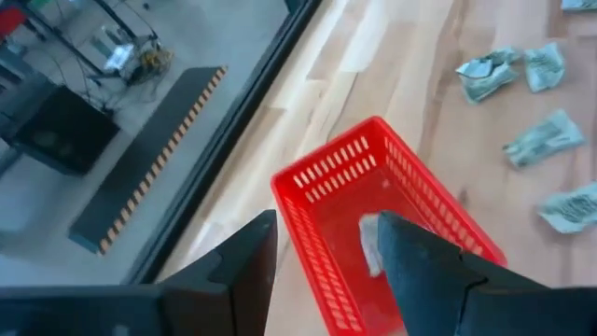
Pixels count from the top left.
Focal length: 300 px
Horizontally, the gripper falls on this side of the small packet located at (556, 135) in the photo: left
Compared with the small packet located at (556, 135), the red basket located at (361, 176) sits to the left in the photo.
